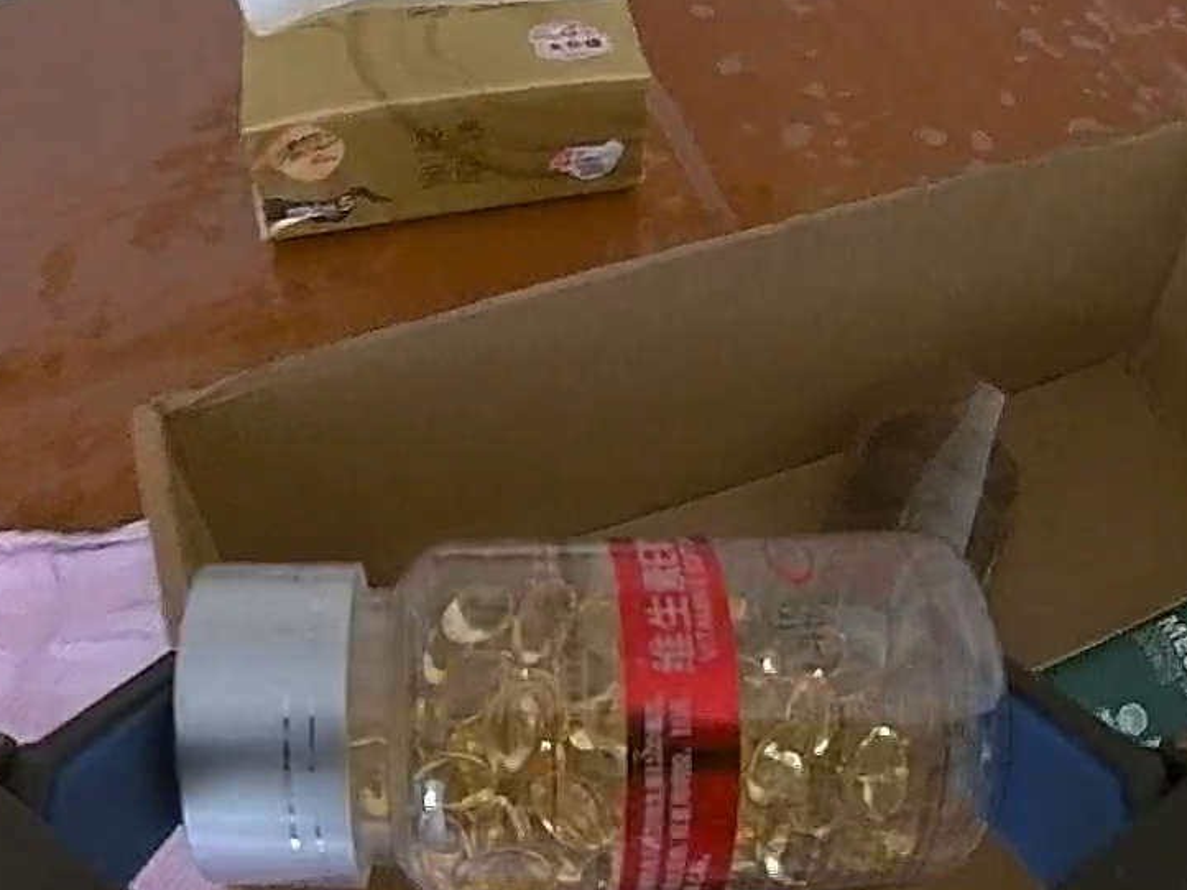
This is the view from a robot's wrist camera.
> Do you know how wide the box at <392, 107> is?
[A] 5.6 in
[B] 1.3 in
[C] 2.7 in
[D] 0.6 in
C
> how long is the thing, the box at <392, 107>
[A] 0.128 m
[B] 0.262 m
A
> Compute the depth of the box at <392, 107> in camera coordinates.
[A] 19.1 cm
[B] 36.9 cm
B
